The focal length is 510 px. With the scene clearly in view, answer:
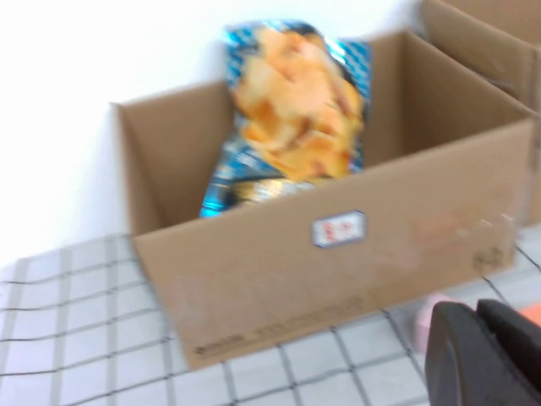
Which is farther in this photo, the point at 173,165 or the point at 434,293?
the point at 173,165

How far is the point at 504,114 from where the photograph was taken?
40.6cm

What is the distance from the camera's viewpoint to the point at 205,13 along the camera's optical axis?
47.5 cm

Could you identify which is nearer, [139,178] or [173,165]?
[139,178]

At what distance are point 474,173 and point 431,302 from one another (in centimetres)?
10.8

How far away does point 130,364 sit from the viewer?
1.476ft

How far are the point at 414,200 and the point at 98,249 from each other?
1.196 feet

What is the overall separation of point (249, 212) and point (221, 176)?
5.17 inches

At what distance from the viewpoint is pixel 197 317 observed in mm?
384

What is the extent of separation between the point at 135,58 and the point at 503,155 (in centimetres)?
33.0

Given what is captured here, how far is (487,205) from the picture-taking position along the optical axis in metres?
0.398

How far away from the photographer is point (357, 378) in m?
0.407

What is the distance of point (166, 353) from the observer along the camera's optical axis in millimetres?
452

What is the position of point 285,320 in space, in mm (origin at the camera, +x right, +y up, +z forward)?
(15, -91, 419)

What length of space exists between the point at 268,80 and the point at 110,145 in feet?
0.593

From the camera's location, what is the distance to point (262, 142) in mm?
474

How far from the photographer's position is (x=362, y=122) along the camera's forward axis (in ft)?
1.634

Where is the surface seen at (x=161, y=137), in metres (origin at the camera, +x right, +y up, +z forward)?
(-0.106, 0.073, 0.515)

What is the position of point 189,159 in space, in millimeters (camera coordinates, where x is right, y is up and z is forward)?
(-81, 53, 536)

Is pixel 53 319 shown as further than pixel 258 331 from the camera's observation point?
Yes

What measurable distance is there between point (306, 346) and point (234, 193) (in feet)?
0.479
